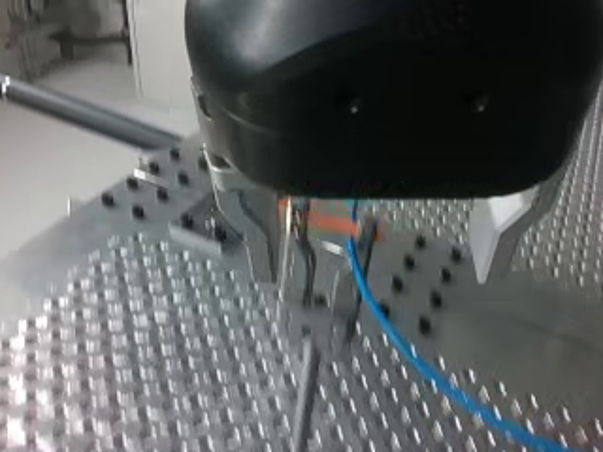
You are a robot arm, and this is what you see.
Find the distance between point (447, 236) and the camera. Answer in inches. Roughly is fine. Number only.
19
Judging from the image, how far is point (368, 428) from point (343, 315)? Answer in inches. Roughly is fine. Number only.
5
Tell me the distance from the camera to point (134, 420). Answer in inches. Roughly is fine. Number only.
13
7 inches — is point (115, 343) closer than that to the camera? Yes or no?
no
Tell me the distance from the viewpoint to point (368, 428). Answer in inches. Roughly is fine. Number only.
13
